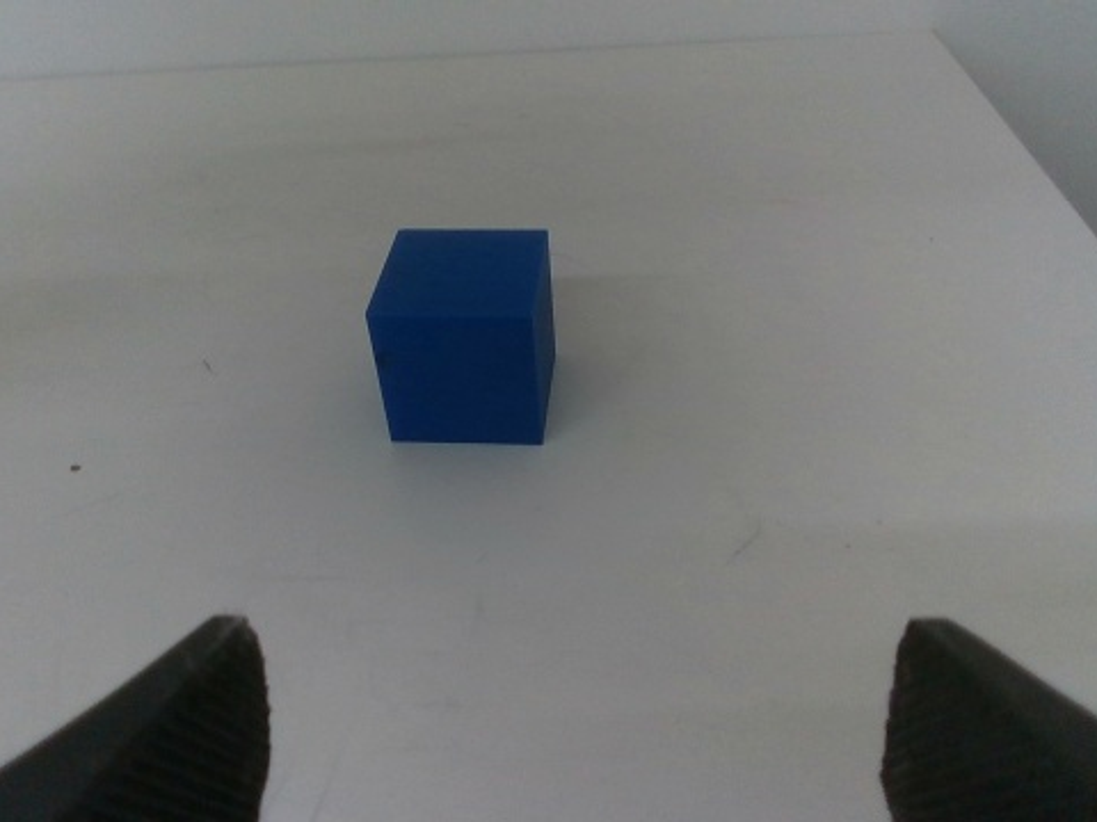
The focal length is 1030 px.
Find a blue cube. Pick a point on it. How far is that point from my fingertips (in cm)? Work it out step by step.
Where the fingertips would meet: at (574, 694), depth ≈ 11.9 cm
Blue cube: at (462, 332), depth ≈ 31.0 cm
Forward = object depth − fingertip depth = 31.0 − 11.9 = 19.1 cm
Right of the fingertips ≈ -2.2 cm
Down from the fingertips ≈ -5.7 cm
Distance = √(forward² + right² + down²) = √(19.1² + (-2.2)² + (-5.7)²) = 20.1 cm
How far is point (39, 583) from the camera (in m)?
0.301
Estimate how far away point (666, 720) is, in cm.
25.1
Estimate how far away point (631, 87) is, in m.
0.561
